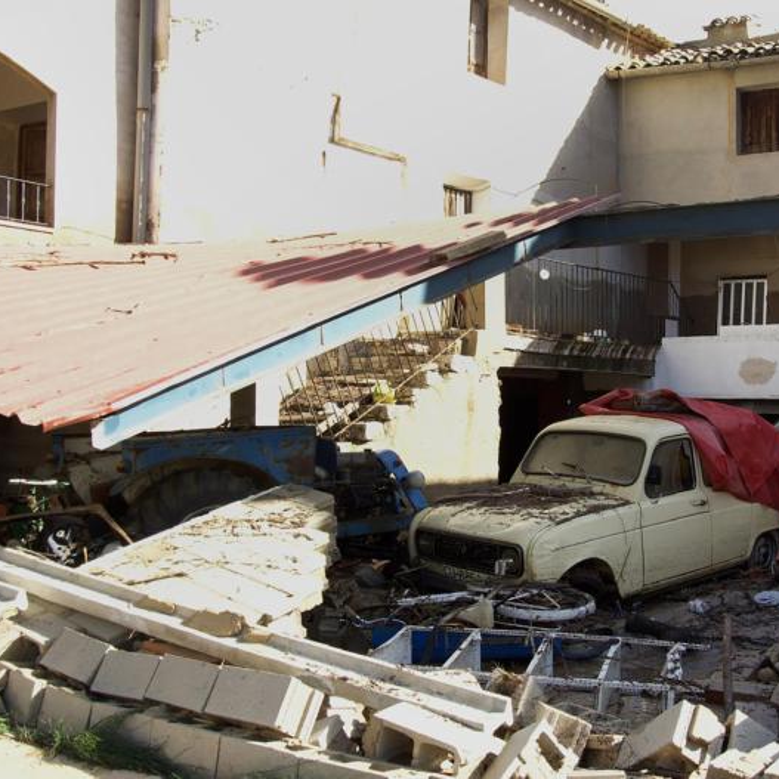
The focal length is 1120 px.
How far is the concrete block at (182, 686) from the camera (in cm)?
560.2
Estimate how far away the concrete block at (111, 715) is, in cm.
561.7
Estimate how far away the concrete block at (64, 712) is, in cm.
573.4
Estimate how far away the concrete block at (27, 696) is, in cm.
588.7
